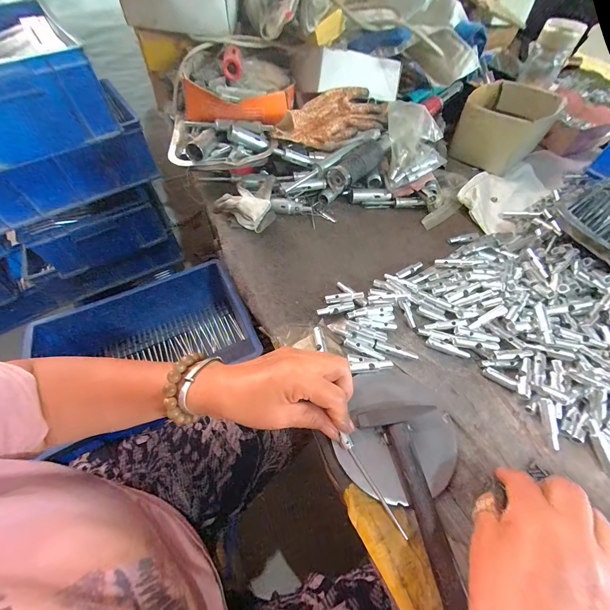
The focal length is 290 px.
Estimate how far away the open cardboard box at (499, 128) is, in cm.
57.9
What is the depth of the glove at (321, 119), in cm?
50.6
